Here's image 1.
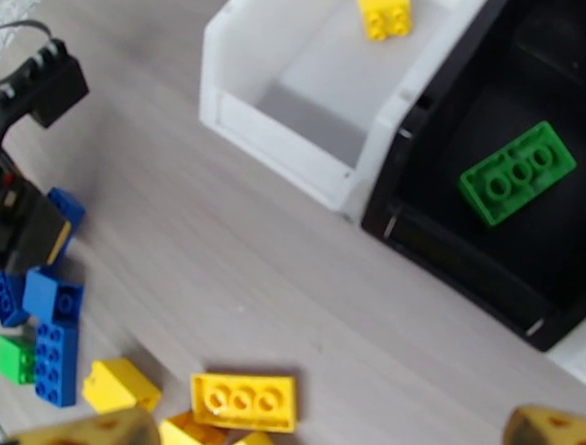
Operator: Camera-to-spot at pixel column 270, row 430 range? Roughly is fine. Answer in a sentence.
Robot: The camera depth at the spot at pixel column 270, row 430 is 0.24m.
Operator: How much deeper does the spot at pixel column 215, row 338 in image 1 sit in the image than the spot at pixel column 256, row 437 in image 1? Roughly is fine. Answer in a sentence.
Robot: The offset in depth of the spot at pixel column 215, row 338 in image 1 relative to the spot at pixel column 256, row 437 in image 1 is 0.04m.
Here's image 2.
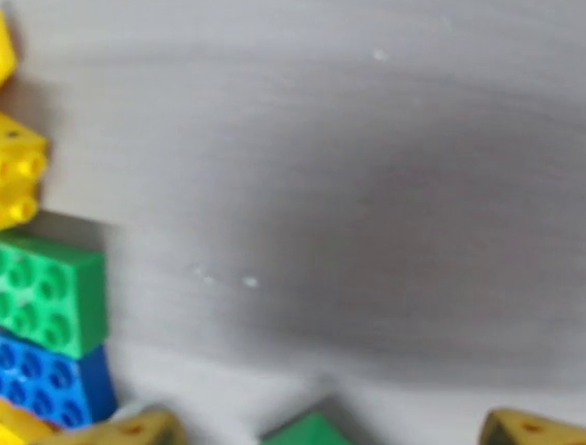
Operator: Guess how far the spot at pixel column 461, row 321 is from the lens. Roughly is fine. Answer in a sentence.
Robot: The distance between the lens and the spot at pixel column 461, row 321 is 0.11m.
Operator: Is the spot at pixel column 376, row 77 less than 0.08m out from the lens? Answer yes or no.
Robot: No.
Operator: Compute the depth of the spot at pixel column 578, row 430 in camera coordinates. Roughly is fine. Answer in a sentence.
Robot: Relative to the camera, the spot at pixel column 578, row 430 sits at a depth of 0.07m.
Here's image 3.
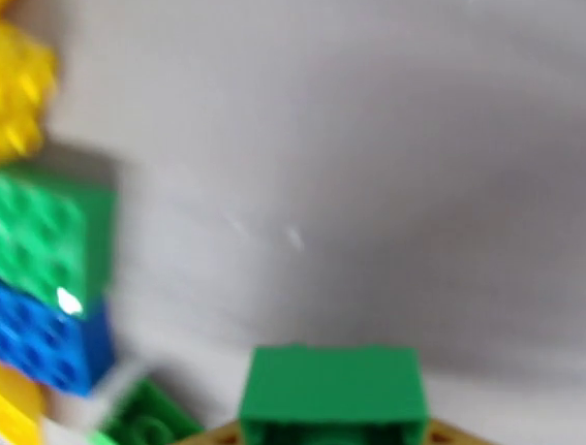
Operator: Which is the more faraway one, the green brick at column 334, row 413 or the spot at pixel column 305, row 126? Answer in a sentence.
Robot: Seen from the camera, of the green brick at column 334, row 413 and the spot at pixel column 305, row 126 the further one is the spot at pixel column 305, row 126.
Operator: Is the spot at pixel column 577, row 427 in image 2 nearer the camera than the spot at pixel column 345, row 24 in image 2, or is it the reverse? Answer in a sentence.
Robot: The nearer to the camera, of the spot at pixel column 577, row 427 in image 2 and the spot at pixel column 345, row 24 in image 2, is the spot at pixel column 577, row 427 in image 2.
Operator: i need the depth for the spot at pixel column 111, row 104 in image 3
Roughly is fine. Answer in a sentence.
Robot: The spot at pixel column 111, row 104 in image 3 appears at a camera distance of 0.11m.
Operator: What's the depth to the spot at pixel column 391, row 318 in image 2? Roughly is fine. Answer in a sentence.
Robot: The camera's distance to the spot at pixel column 391, row 318 in image 2 comes out to 0.12m.
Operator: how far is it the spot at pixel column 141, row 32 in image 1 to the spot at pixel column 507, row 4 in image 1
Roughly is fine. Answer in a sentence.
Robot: From the spot at pixel column 141, row 32 in image 1 to the spot at pixel column 507, row 4 in image 1 it is 0.30m.
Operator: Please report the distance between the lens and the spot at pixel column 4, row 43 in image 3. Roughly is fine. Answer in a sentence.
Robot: The picture puts the spot at pixel column 4, row 43 in image 3 at a depth of 0.09m.
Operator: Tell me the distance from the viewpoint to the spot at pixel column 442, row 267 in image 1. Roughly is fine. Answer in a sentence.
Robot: The picture puts the spot at pixel column 442, row 267 in image 1 at a depth of 0.20m.
